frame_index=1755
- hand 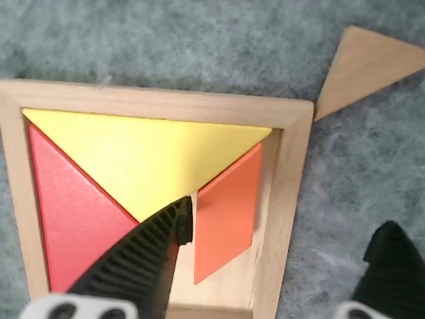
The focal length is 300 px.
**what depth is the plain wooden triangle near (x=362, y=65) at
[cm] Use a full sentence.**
Measured from the camera, the plain wooden triangle near (x=362, y=65) is 10.8 cm away.

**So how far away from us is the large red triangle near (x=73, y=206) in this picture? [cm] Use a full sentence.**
Looking through the camera, the large red triangle near (x=73, y=206) is about 13.2 cm away.

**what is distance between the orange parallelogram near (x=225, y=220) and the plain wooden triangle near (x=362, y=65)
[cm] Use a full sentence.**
Measured in 3D, the distance from the orange parallelogram near (x=225, y=220) to the plain wooden triangle near (x=362, y=65) is 8.0 cm.

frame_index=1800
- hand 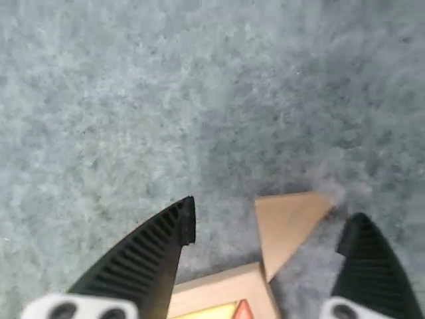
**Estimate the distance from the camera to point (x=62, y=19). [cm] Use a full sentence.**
In this image, the depth of point (x=62, y=19) is roughly 14.6 cm.

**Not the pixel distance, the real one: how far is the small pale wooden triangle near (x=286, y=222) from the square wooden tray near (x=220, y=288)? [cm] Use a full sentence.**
The estimated distance from the square wooden tray near (x=220, y=288) to the small pale wooden triangle near (x=286, y=222) is 4.1 cm.

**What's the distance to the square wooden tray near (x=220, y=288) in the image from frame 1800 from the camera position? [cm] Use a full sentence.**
The z-distance from the camera to the square wooden tray near (x=220, y=288) in the image from frame 1800 is 13.0 cm.

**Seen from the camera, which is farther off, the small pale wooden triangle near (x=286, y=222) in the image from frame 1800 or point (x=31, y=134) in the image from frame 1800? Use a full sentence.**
Comparing how far the small pale wooden triangle near (x=286, y=222) in the image from frame 1800 and point (x=31, y=134) in the image from frame 1800 are from the camera, the farther is point (x=31, y=134) in the image from frame 1800.

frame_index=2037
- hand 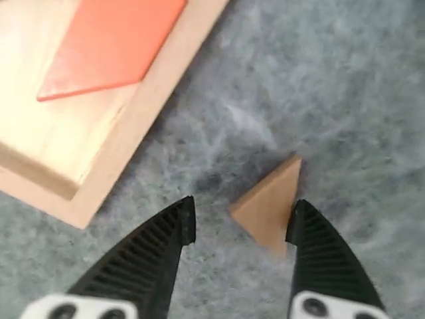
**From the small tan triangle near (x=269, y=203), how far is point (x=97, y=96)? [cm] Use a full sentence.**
The distance from the small tan triangle near (x=269, y=203) to point (x=97, y=96) is 7.7 cm.

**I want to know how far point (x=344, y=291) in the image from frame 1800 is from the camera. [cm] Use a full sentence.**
The depth of point (x=344, y=291) in the image from frame 1800 is 8.0 cm.

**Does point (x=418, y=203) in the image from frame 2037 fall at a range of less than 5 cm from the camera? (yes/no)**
No

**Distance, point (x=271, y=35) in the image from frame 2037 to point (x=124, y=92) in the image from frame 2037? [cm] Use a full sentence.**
The 3D distance between point (x=271, y=35) in the image from frame 2037 and point (x=124, y=92) in the image from frame 2037 comes to 5.5 cm.

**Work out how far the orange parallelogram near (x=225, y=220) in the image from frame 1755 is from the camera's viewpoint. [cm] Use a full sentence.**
The depth of the orange parallelogram near (x=225, y=220) in the image from frame 1755 is 13.1 cm.

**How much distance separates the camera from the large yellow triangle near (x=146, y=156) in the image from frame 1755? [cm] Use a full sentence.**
From the lens, the large yellow triangle near (x=146, y=156) in the image from frame 1755 is about 12.2 cm away.

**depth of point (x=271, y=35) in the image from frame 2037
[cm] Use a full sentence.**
The distance between the lens and point (x=271, y=35) in the image from frame 2037 is 10.4 cm.

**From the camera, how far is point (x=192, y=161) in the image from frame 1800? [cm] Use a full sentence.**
By my estimate, point (x=192, y=161) in the image from frame 1800 is 13.8 cm from the camera.

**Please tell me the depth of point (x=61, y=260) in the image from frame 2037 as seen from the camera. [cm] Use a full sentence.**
Seen from the camera, point (x=61, y=260) in the image from frame 2037 lies at a depth of 13.7 cm.

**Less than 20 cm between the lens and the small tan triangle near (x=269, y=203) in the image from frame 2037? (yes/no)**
Yes

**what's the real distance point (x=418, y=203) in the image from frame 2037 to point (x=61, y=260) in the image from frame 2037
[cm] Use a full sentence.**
Point (x=418, y=203) in the image from frame 2037 and point (x=61, y=260) in the image from frame 2037 sit about 15.8 cm from each other.

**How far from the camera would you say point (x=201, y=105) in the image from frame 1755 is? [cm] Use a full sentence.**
Relative to the camera, point (x=201, y=105) in the image from frame 1755 sits at a depth of 11.4 cm.

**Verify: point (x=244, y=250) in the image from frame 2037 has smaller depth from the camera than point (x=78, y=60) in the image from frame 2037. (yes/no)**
No

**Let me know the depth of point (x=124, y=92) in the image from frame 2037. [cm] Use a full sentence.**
Point (x=124, y=92) in the image from frame 2037 sits 10.7 cm from the camera.

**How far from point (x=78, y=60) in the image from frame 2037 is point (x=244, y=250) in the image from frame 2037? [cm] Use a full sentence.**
As the crow flies, point (x=244, y=250) in the image from frame 2037 to point (x=78, y=60) in the image from frame 2037 is 10.2 cm.

